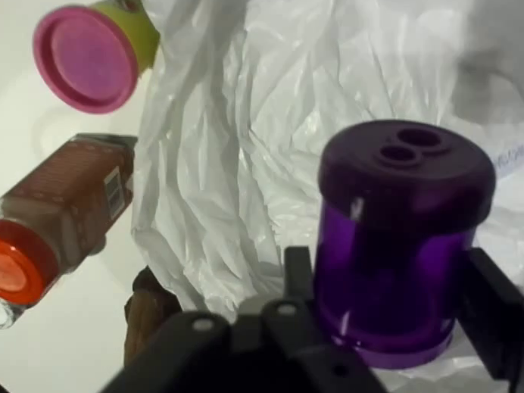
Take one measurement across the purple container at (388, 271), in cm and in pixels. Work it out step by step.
True size ≈ 3.7 cm
Edges: (319, 225), (460, 261)
Size in the image = √((460 − 319)² + (261 − 225)²) = 146 px
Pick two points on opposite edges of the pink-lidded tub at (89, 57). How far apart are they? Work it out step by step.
True size ≈ 4.8 cm
Edges: (77, 5), (122, 105)
Size in the image = √((122 − 77)² + (105 − 5)²) = 110 px
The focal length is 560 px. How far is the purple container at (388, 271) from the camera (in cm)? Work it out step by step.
Depth = focal length × true size / size in the image = 560 × 3.7 / 146 = 14.2 cm
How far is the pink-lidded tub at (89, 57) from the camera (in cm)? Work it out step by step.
Depth = focal length × true size / size in the image = 560 × 4.8 / 110 = 24.4 cm
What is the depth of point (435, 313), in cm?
14.3
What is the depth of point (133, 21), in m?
0.27
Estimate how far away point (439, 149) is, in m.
0.14
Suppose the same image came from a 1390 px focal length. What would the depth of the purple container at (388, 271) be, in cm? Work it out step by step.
Depth = focal length × true size / size in the image = 1390 × 3.7 / 146 = 35.2 cm
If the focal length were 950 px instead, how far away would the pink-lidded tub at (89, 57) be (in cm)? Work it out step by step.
Depth = focal length × true size / size in the image = 950 × 4.8 / 110 = 41.5 cm
